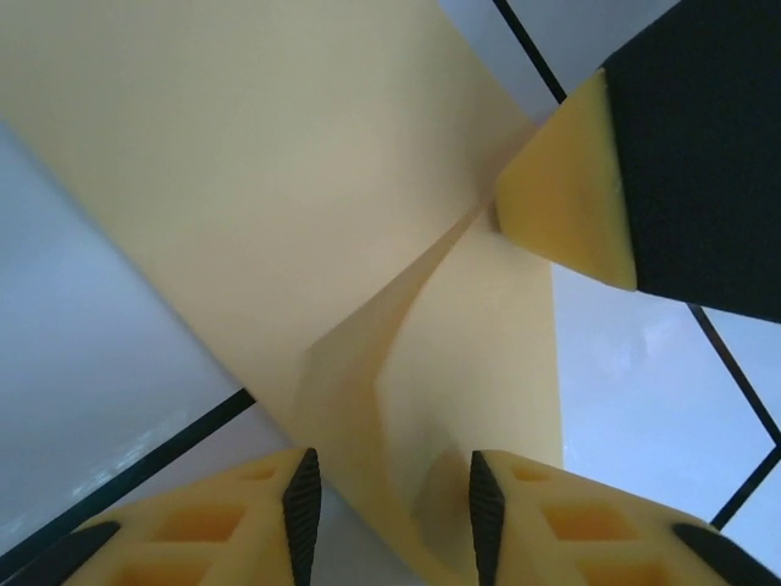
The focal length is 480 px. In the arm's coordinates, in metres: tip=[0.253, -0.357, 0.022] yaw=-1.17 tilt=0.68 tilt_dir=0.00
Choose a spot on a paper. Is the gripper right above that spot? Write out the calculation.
Paper: pixel (272, 153)
Going straight down, the gripper lands at: (377, 460)
Gap right in the picture ≈ -0.025 m
Gap up in the picture ≈ 0.067 m
Picture right, in the arm's axes = (cos(yaw), sin(yaw)) = (cos(-1.17), sin(-1.17)) = (0.390, -0.921)
Picture up, in the arm's axes = (-sin(yaw), cos(yaw)) = (0.921, 0.390)
Move = gap right * picture right + gap up * picture up = -0.025 * (0.390, -0.921) + 0.067 * (0.921, 0.390) = (0.052, 0.049) m
New position = tip + move = (0.253, -0.357) + (0.052, 0.049) = (0.305, -0.308) m
Distance to move = sqrt(0.052^2 + 0.049^2) = 0.071 m
Lined up (within 0.02 m)? 0.071 >= 0.02, so no
